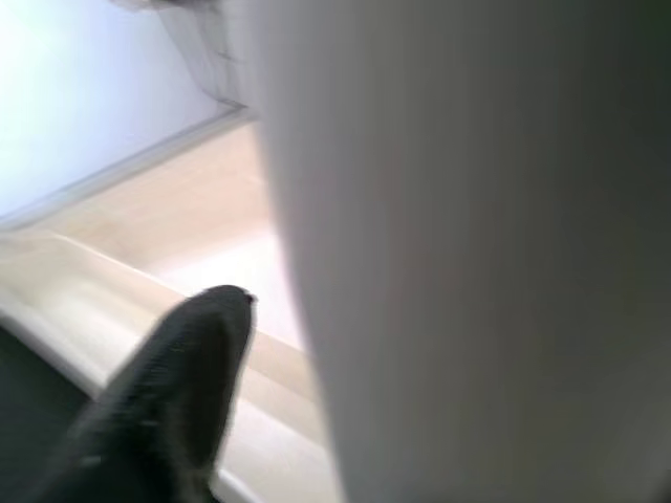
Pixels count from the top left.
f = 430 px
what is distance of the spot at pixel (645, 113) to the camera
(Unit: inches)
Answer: 3.1
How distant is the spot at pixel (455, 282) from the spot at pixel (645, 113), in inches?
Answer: 1.9
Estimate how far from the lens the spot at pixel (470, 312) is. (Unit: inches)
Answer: 2.9
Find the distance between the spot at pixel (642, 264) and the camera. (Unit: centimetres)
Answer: 6.2
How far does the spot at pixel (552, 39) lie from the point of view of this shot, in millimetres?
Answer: 81
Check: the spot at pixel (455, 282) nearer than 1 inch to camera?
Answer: nope
